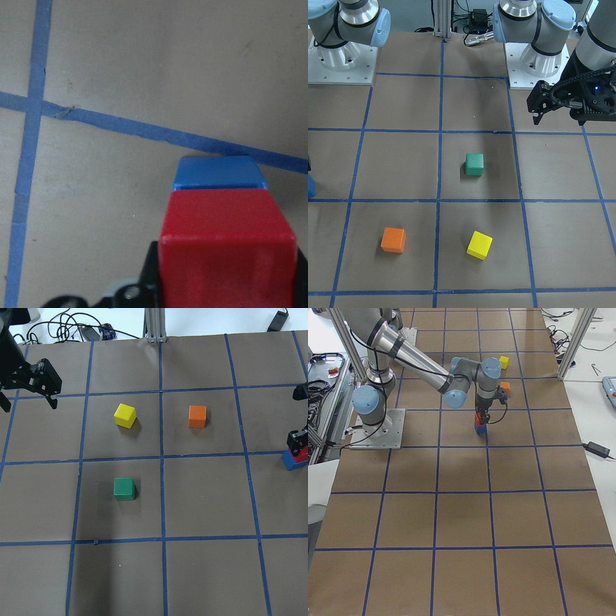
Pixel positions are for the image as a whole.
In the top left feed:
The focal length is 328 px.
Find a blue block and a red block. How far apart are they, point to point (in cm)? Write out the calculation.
Blue block: pixel (218, 173), depth ≈ 18.0 cm
Red block: pixel (227, 241), depth ≈ 12.4 cm
Offset in the image plane ≈ 2.0 cm
Depth offset = 18.0 - 12.4 = 5.6 cm
Straight-line distance = sqrt(offset in the image plane^2 + depth offset^2) = sqrt(2.0^2 + 5.6^2) = 5.9 cm
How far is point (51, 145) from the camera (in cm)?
21.4
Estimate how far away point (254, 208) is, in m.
0.145
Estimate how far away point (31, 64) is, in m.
0.203
